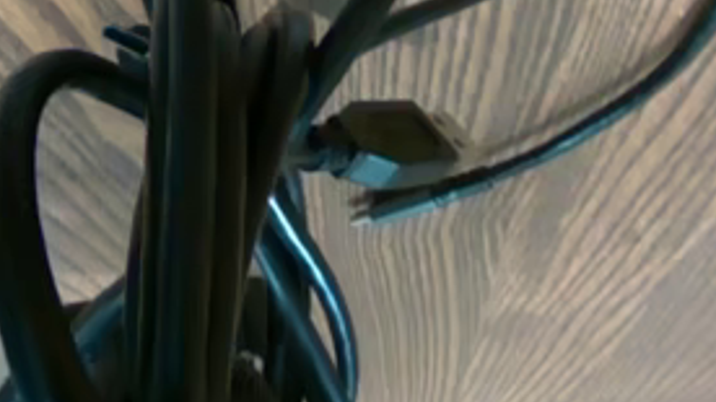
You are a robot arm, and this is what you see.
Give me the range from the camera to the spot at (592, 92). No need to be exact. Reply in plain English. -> From the look of it, the spot at (592, 92) is 0.23 meters from the camera.
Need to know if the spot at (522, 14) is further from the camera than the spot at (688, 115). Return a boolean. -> false
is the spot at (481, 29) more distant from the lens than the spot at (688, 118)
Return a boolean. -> false
